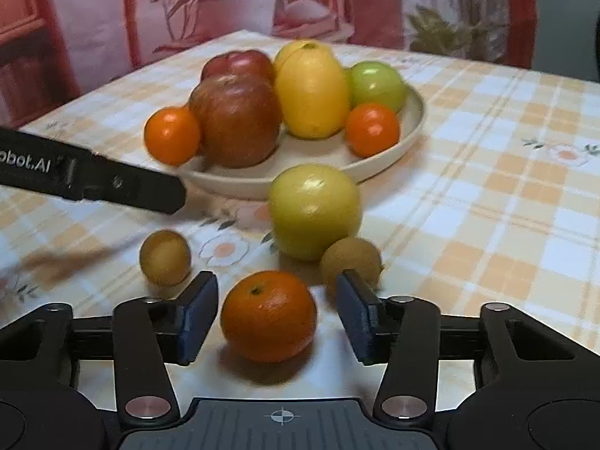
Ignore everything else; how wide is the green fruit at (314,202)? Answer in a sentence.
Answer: The green fruit at (314,202) is roughly 4.3 centimeters across.
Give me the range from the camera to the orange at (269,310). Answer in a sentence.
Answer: From the lens, the orange at (269,310) is about 13.4 centimeters away.
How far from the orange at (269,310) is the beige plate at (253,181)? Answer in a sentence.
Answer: The beige plate at (253,181) and the orange at (269,310) are 10.6 centimeters apart.
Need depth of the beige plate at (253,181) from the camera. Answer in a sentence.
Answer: Seen from the camera, the beige plate at (253,181) lies at a depth of 23.2 centimeters.
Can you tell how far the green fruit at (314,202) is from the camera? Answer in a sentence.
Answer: From the viewpoint of this photo, the green fruit at (314,202) is 19.5 centimeters away.
